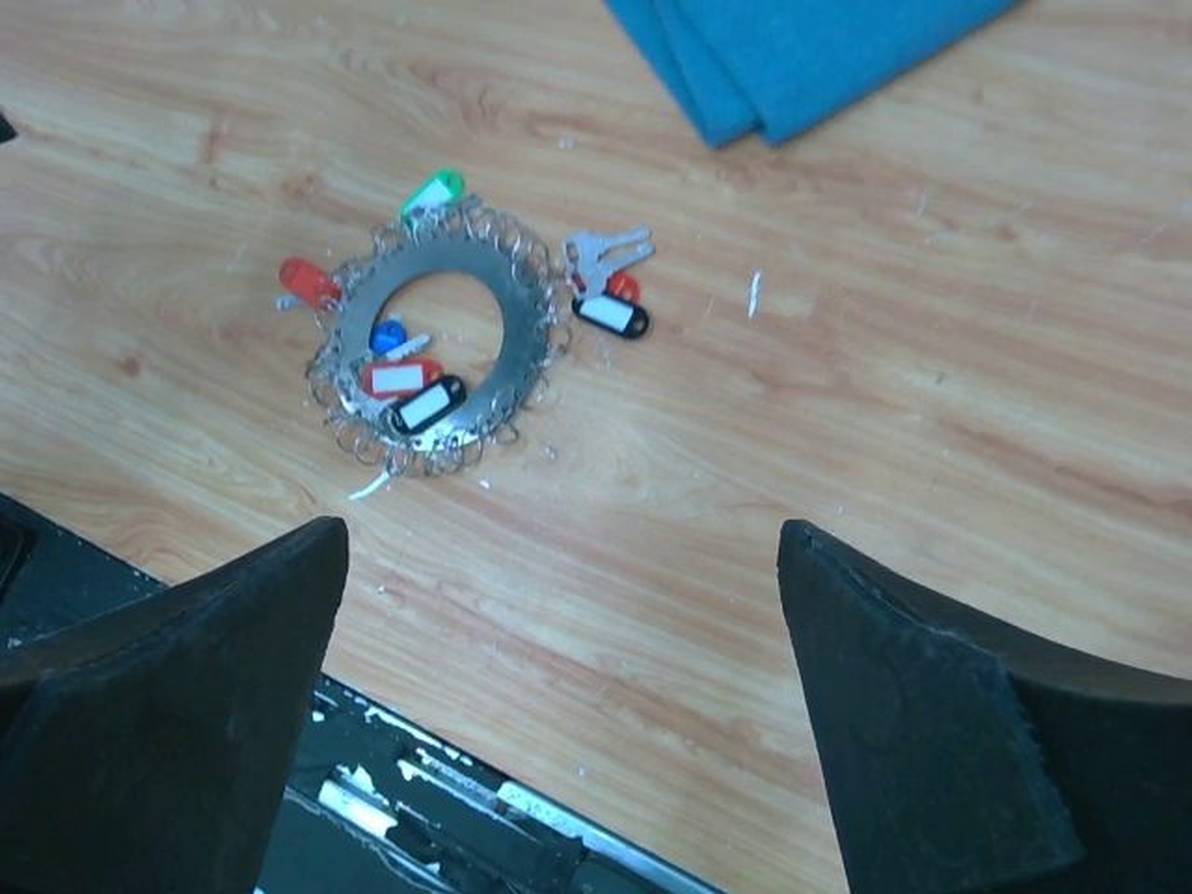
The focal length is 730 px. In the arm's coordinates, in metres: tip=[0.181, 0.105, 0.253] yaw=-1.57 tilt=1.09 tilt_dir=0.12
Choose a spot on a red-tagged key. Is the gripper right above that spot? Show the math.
Red-tagged key: pixel (304, 280)
Spot straight below the gripper: (677, 572)
Offset right in the picture ≈ -0.238 m
Offset up in the picture ≈ 0.187 m
Picture right, in the arm's axes = (cos(yaw), sin(yaw)) = (cos(-1.57), sin(-1.57)) = (0.001, -1.000)
Picture up, in the arm's axes = (-sin(yaw), cos(yaw)) = (1.000, 0.001)
Move = offset right × picture right + offset up × picture up = -0.238 × (0.001, -1.000) + 0.187 × (1.000, 0.001) = (0.187, 0.238) m
Target = tip + move = (0.181, 0.105) + (0.187, 0.238) = (0.368, 0.343) m
Length of the move = √(0.187² + 0.238²) = 0.303 m
Lined up (within 0.02 m)? 0.303 ≥ 0.02, so no
